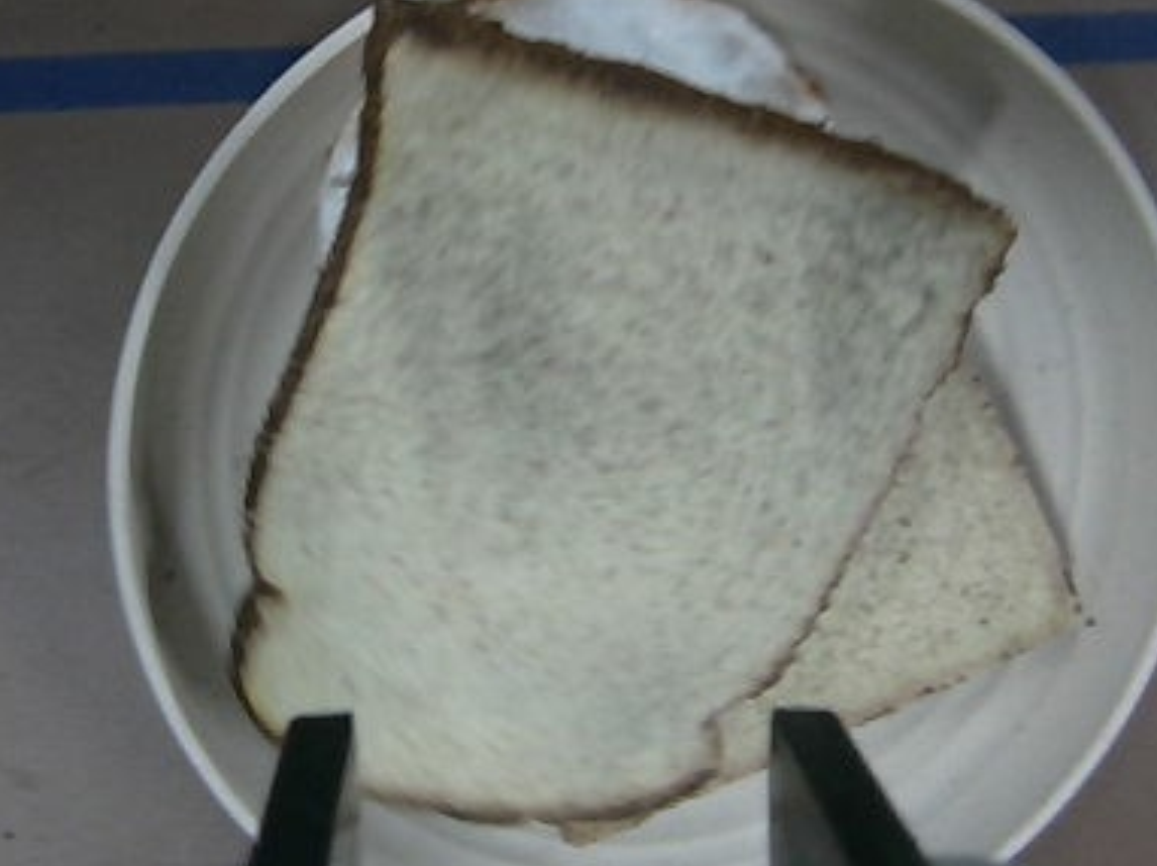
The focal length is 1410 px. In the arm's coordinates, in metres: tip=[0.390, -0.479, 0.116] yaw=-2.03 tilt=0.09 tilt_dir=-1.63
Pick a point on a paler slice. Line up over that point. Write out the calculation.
Paler slice: at (970, 604)
Spot straight below the gripper: (487, 586)
Error right in the image ~ 0.092 m
Error up in the image ~ -0.012 m
Image right, in the arm's axes = (cos(yaw), sin(yaw)) = (cos(-2.03), sin(-2.03)) = (-0.443, -0.896)
Image up, in the arm's axes = (-sin(yaw), cos(yaw)) = (0.896, -0.443)
Move = error right * image right + error up * image up = 0.092 * (-0.443, -0.896) + (-0.012) * (0.896, -0.443) = (-0.052, -0.077) m
Goal = tip + move = (0.390, -0.479) + (-0.052, -0.077) = (0.338, -0.556) m
Distance to move = sqrt((-0.052)**2 + (-0.077)**2) = 0.093 m
Lined up to begin with (within 0.02 m)? 0.093 >= 0.02, so no
